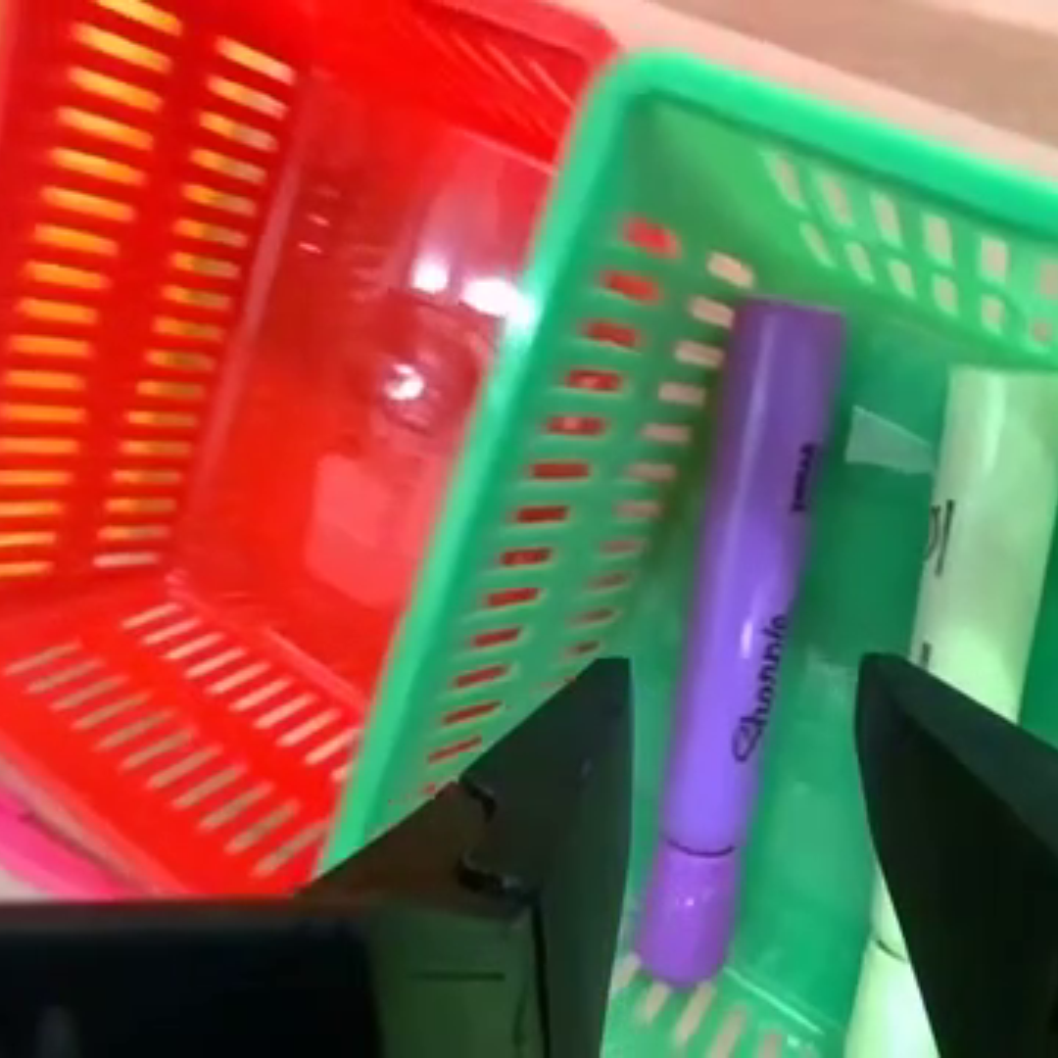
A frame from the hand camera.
Suppose a pointer is wrongly resting on the pale marker at pixel x=977, y=630 instead of the purple marker at pixel x=742, y=630. To fix it, should it slide right or left in the picture?
left
If this photo were printed on thin paper, held up to a light and viewed from the back, on which side would the pale marker at pixel x=977, y=630 be: left or right?
left
If arms enter from the left and right edges of the photo and the nearer arm always does the grasp, should the right arm take the purple marker at pixel x=742, y=630?
yes
